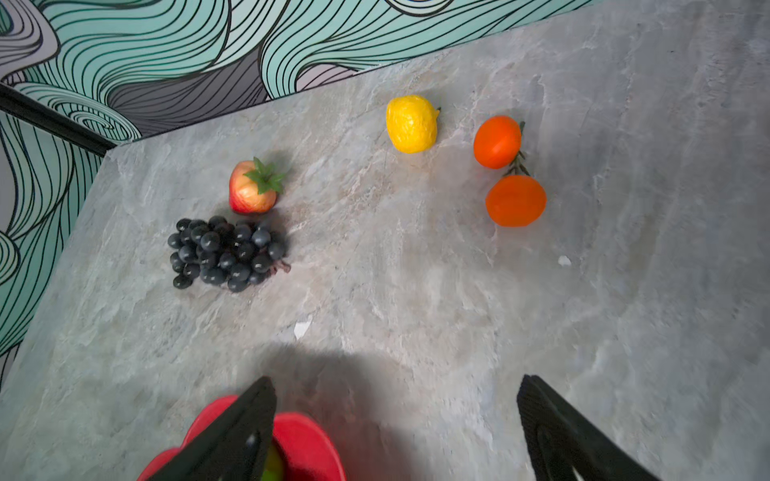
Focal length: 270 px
If you scanned the image starting at its right edge, which would you reach last, the yellow lemon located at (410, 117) or the strawberry located at (255, 181)?
the strawberry
To reach the yellow lemon starting at the strawberry located at (255, 181), which would be the wrong way to move in the image, right or left?
left
